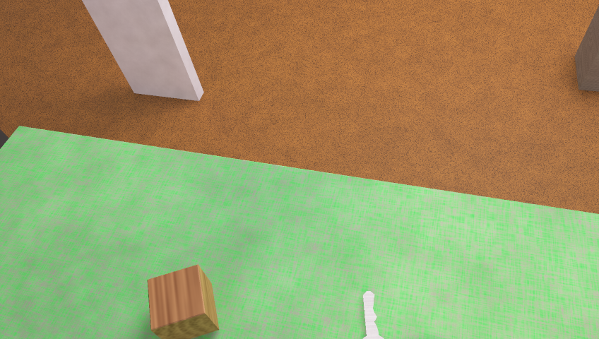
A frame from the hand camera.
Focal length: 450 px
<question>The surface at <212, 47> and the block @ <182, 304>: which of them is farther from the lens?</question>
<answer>The surface at <212, 47>.</answer>
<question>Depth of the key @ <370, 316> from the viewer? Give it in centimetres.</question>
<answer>32.9cm.</answer>
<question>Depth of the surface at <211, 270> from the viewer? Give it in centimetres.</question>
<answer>36.8cm.</answer>
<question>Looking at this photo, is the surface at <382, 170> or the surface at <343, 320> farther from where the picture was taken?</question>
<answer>The surface at <382, 170>.</answer>
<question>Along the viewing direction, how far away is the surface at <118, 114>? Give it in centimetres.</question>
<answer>155.1cm.</answer>
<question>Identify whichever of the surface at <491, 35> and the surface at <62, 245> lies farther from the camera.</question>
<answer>The surface at <491, 35>.</answer>
